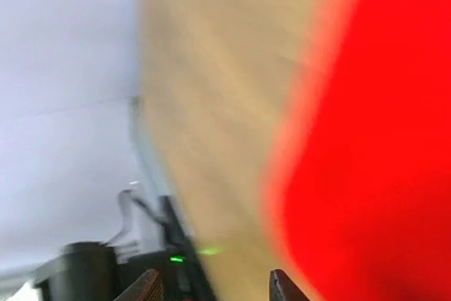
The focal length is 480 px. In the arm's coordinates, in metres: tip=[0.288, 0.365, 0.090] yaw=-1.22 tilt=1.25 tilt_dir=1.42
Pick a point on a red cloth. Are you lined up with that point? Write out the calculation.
Red cloth: at (449, 200)
Where the gripper would land if lowered straight down: (416, 238)
Gap right in the picture ≈ 0.013 m
Gap up in the picture ≈ 0.020 m
Picture right, in the arm's axes = (cos(yaw), sin(yaw)) = (cos(-1.22), sin(-1.22)) = (0.344, -0.939)
Picture up, in the arm's axes = (-sin(yaw), cos(yaw)) = (0.939, 0.344)
Move = gap right × picture right + gap up × picture up = 0.013 × (0.344, -0.939) + 0.020 × (0.939, 0.344) = (0.023, -0.005) m
Goal = tip + move = (0.288, 0.365) + (0.023, -0.005) = (0.311, 0.360) m
Length of the move = √(0.023² + (-0.005)²) = 0.024 m
Lined up (within 0.02 m)? 0.024 ≥ 0.02, so no
